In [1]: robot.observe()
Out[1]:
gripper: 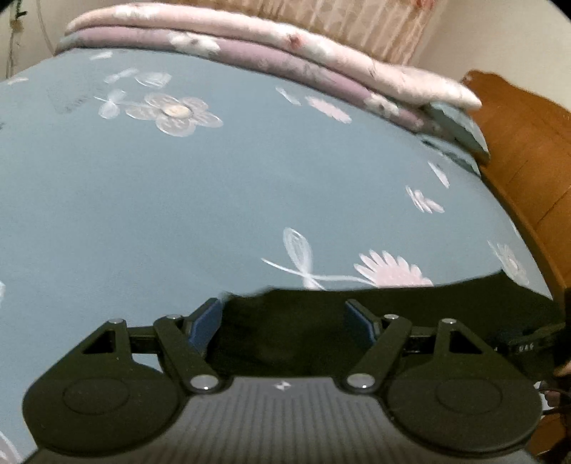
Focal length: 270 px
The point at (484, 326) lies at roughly 321 mm from the camera.
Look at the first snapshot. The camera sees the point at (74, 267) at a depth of 188 mm.
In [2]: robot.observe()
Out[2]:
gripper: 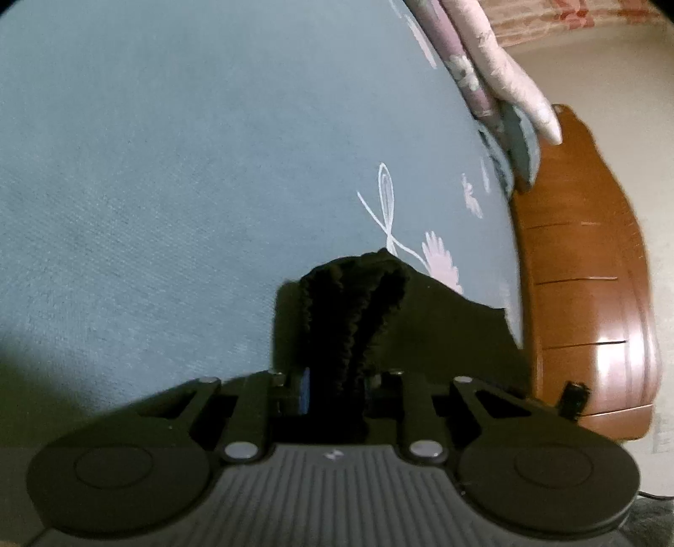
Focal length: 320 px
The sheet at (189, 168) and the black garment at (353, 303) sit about 87 mm from each other.
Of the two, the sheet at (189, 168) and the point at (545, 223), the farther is the point at (545, 223).
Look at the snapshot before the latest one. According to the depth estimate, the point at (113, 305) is 185 mm from the camera.
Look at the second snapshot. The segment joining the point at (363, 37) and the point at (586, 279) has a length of 1188 mm.
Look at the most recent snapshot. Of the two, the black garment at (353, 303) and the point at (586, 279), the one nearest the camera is the black garment at (353, 303).
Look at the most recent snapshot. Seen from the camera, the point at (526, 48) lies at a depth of 1551 mm.
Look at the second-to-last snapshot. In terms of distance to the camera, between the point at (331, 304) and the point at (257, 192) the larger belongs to the point at (257, 192).
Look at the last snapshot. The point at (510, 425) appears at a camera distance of 62 mm.
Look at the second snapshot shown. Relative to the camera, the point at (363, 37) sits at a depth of 275 mm.
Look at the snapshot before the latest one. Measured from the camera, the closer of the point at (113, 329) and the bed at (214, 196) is the point at (113, 329).
